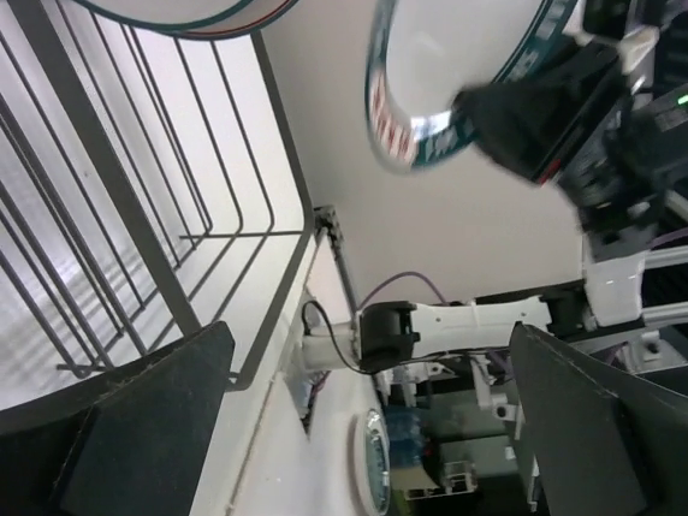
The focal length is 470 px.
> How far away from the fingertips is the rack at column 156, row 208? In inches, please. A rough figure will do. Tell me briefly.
12 inches away.
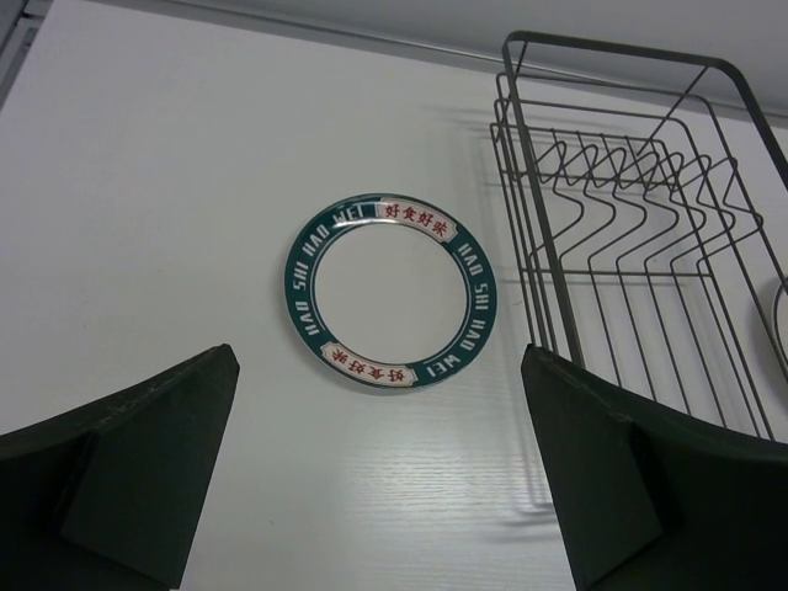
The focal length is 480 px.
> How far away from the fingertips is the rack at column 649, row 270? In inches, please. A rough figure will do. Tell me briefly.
17 inches away.
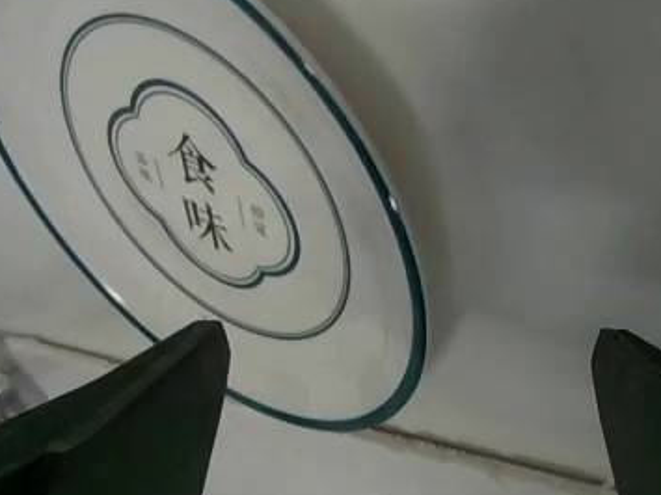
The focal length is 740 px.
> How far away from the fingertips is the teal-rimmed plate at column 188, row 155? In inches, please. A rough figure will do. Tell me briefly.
5 inches away.
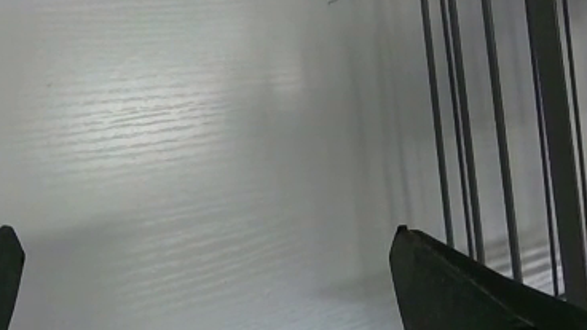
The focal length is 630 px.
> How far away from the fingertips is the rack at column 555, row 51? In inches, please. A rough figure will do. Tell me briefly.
6 inches away.
